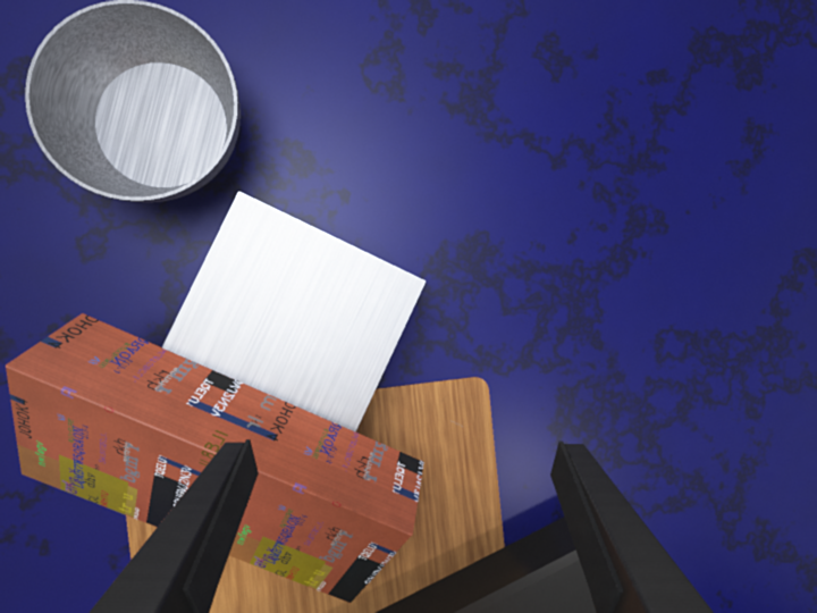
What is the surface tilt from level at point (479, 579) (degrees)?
90
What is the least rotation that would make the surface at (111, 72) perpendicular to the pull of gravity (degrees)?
48
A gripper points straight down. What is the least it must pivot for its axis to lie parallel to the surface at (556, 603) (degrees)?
90
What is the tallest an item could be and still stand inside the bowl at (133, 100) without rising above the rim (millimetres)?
27
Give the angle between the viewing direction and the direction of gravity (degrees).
6
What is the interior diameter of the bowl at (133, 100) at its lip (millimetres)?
89
